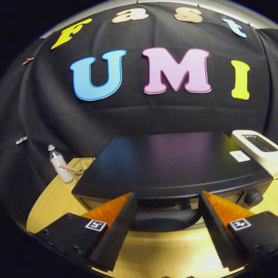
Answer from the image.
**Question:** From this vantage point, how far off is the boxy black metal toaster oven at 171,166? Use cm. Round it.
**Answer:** approximately 19 centimeters

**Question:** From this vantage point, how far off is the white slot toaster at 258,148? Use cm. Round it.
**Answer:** approximately 23 centimeters

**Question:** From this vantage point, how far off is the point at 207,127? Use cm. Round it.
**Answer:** approximately 63 centimeters

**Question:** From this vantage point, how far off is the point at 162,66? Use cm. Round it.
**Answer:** approximately 53 centimeters

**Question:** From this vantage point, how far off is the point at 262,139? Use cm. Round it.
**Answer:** approximately 27 centimeters

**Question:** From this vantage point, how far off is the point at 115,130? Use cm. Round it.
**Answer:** approximately 66 centimeters

